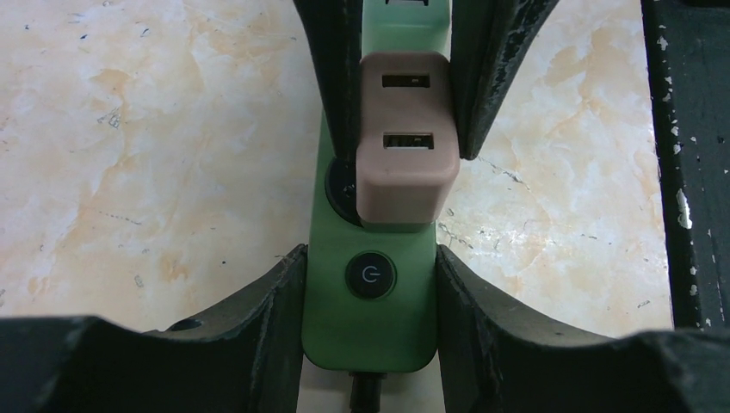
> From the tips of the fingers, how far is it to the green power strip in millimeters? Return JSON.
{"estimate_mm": 37}
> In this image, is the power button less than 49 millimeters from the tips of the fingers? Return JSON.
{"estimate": true}
